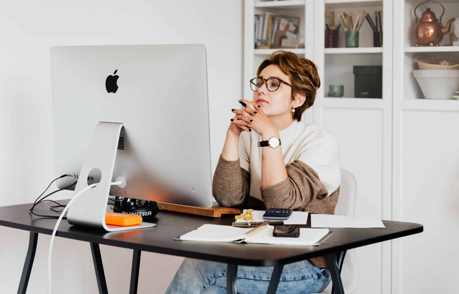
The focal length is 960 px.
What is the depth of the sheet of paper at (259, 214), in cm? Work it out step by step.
Edge pixels: (237, 219), (306, 222)
Real size across the view ≈ 22.0 cm
Apparent size = sqrt((306 - 237)^2 + (222 - 219)^2) = 69 px
Depth = focal length * real size / apparent size = 960 * 22.0 / 69 = 306.1 cm
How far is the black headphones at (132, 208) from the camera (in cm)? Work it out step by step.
Edge pixels: (112, 205), (158, 211)
Real size across the view ≈ 14.8 cm
Apparent size = sqrt((158 - 112)^2 + (211 - 205)^2) = 46 px
Depth = focal length * real size / apparent size = 960 * 14.8 / 46 = 308.9 cm
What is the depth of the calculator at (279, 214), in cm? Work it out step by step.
Edge pixels: (264, 213), (291, 214)
Real size across the view ≈ 8.5 cm
Apparent size = sqrt((291 - 264)^2 + (214 - 213)^2) = 27 px
Depth = focal length * real size / apparent size = 960 * 8.5 / 27 = 302.2 cm
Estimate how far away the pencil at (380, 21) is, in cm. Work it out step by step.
Edge pixels: (380, 10), (380, 31)
Real size across the view ≈ 10.6 cm
Apparent size = 31 - 10 = 21 px
Depth = focal length * real size / apparent size = 960 * 10.6 / 21 = 484.6 cm
